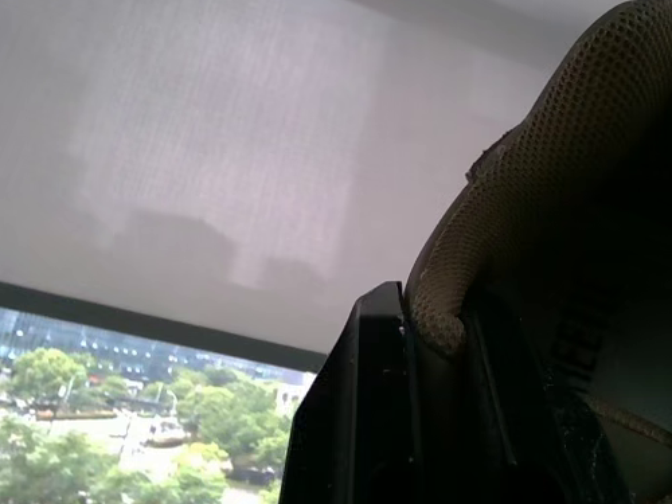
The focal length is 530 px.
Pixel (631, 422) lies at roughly 3.6 in from the camera.
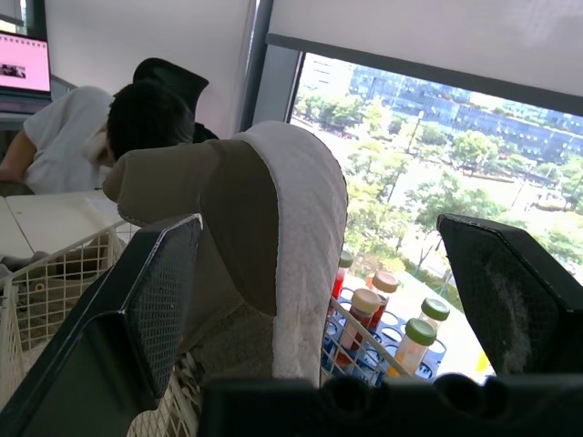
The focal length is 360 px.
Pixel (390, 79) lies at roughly 32.5 in from the camera.
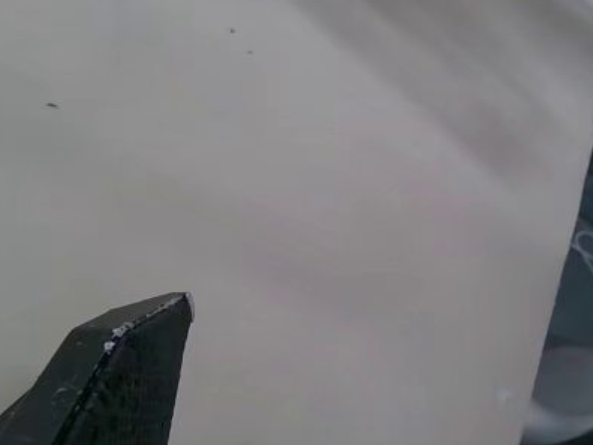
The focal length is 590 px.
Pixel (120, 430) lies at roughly 2.7 in from the camera.
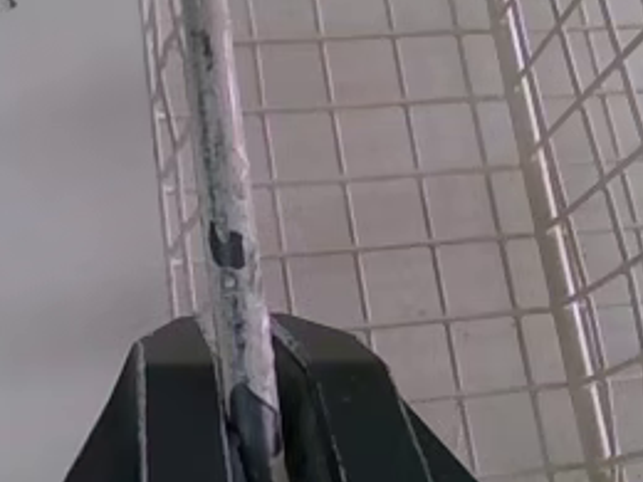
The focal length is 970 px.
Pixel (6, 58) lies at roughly 7.0 in from the camera.
